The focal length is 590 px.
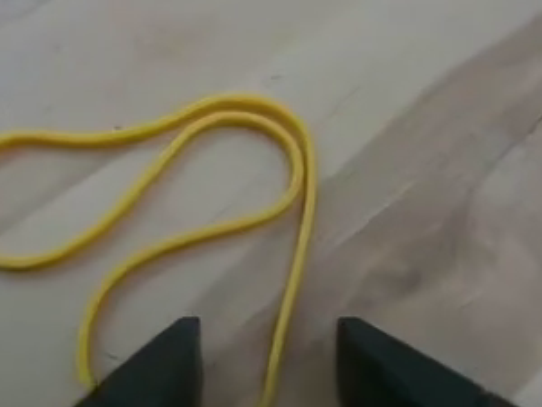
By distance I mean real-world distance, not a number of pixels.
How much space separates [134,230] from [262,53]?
0.052 meters

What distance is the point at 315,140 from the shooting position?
0.129 meters

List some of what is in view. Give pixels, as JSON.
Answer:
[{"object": "yellow rubber band", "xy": [123, 194]}]

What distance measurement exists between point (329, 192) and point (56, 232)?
5.6 centimetres

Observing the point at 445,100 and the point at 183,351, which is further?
the point at 445,100

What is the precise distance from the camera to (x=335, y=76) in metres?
0.137

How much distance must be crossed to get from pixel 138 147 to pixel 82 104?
0.052 ft

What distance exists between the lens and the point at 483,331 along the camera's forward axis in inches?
4.61

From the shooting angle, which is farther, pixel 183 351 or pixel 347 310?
pixel 347 310

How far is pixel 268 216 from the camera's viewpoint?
0.118m

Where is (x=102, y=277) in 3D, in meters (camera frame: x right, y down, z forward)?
(-0.032, 0.014, 0.107)

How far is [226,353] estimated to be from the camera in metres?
0.106

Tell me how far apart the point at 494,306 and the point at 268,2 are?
0.085 metres

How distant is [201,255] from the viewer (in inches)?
4.44

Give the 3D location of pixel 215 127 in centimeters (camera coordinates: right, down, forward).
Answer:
(-1.2, -1.6, 12.5)

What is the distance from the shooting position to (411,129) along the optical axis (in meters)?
0.134

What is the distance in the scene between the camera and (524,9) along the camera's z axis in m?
0.156

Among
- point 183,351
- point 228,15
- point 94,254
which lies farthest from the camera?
point 228,15
